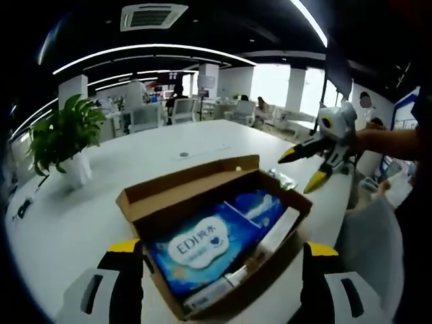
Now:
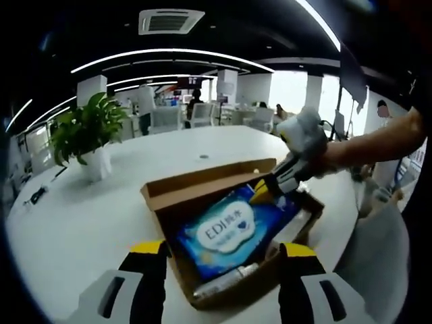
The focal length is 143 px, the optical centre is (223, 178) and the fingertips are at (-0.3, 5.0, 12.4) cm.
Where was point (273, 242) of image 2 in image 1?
[259, 247]
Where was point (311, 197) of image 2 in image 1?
[299, 195]
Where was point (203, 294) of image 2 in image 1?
[192, 305]
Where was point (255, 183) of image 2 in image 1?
[237, 183]
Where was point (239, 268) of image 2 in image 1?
[226, 277]
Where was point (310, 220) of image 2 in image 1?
[299, 219]
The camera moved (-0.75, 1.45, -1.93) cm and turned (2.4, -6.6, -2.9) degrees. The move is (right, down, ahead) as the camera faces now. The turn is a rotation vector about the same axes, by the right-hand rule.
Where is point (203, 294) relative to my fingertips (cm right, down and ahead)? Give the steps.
Same point in image 1: (192, 305)
Lens distortion: too large to triangulate
Depth by eye ≈ 14.9 cm
Right of the camera ≈ -2.8 cm
Down from the camera ≈ 16.2 cm
From the fingertips = (right, down, depth) − fingertips = (-2.8, 16.2, 14.9) − (-0.3, 5.0, 12.4) = (-2.5, 11.2, 2.5) cm
Between the fingers? no
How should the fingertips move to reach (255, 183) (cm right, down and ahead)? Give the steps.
Same point in image 1: (237, 183)
Lens distortion: small
Without the rotation = (237, 183) rotated by (-2.4, 6.6, 2.9) degrees = (254, 190)
Shift in y = 190 − 183 = 7 px, too small to triangulate
Depth by eye ≈ 31.4 cm
Right of the camera = (x − centre x) × depth ÷ focal length = (255 − 223) × 31.4 ÷ 143 = 7.0 cm
Down from the camera = (y − centre y) × depth ÷ focal length = (183 − 178) × 31.4 ÷ 143 = 1.1 cm
From the fingertips = (right, down, depth) − fingertips = (7.0, 1.1, 31.4) − (-0.3, 5.0, 12.4) = (7.3, -3.9, 19.0) cm
Between the fingers? no
